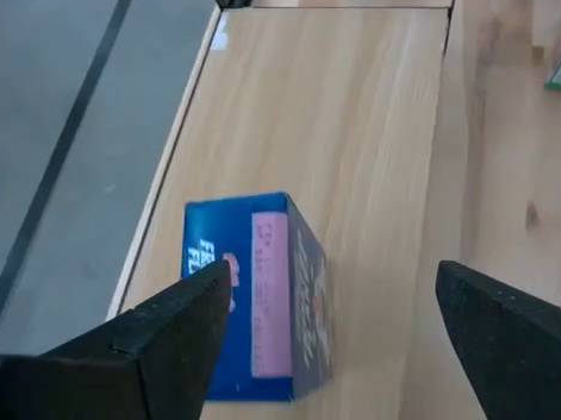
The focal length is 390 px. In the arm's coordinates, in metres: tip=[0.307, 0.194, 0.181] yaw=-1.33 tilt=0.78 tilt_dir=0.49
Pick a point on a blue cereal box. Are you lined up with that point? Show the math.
Blue cereal box: pixel (255, 294)
Where the gripper would land, going straight down: (372, 327)
Offset right in the image ~ -0.029 m
Offset up in the image ~ -0.001 m
Image right, in the arm's axes = (cos(yaw), sin(yaw)) = (cos(-1.33), sin(-1.33)) = (0.238, -0.971)
Image up, in the arm's axes = (-sin(yaw), cos(yaw)) = (0.971, 0.238)
Move = offset right * image right + offset up * image up = -0.029 * (0.238, -0.971) + (-0.001) * (0.971, 0.238) = (-0.008, 0.028) m
Goal = tip + move = (0.307, 0.194) + (-0.008, 0.028) = (0.299, 0.222) m
Length of the move = sqrt((-0.008)**2 + 0.028**2) = 0.029 m
Lined up (within 0.02 m)? 0.029 >= 0.02, so no
